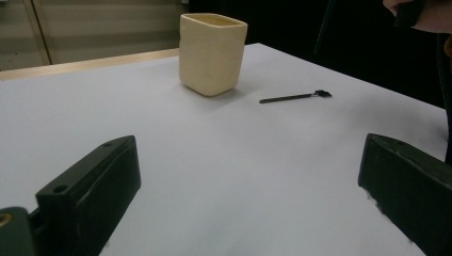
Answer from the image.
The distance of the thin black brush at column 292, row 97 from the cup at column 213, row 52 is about 16.8 centimetres.
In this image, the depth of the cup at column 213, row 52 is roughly 32.4 centimetres.
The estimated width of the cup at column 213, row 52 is 9.8 centimetres.
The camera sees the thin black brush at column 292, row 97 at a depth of 40.9 centimetres.
